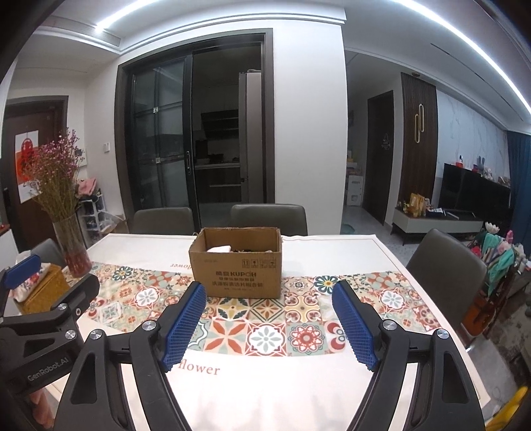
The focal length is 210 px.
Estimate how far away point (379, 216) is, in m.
2.983
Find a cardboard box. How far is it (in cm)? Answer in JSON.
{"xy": [244, 274], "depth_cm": 49.9}
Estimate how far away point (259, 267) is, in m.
0.489
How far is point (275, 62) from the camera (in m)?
1.226
